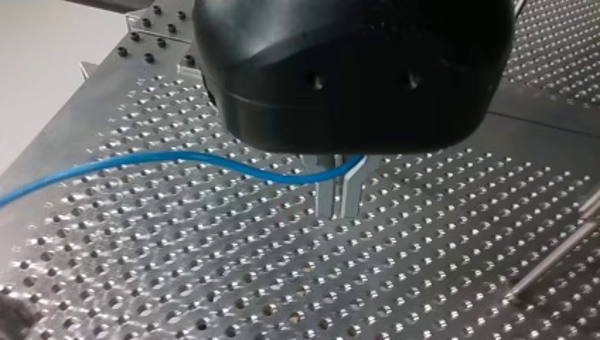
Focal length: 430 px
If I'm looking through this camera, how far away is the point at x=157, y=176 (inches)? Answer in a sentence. Along the camera's viewing axis, the point at x=157, y=176 is 14.2 in out.
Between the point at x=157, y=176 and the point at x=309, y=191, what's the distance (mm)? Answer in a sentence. The point at x=157, y=176 and the point at x=309, y=191 are 128 mm apart.
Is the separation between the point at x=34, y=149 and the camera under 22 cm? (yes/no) No
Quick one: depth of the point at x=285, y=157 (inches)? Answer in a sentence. Relative to the camera, the point at x=285, y=157 sits at a depth of 15.5 in.
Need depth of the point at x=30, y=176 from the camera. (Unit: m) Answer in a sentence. From the lens, the point at x=30, y=176 is about 0.346 m away.
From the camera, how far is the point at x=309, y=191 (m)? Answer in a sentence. The distance from the camera to the point at x=309, y=191 is 0.372 m.
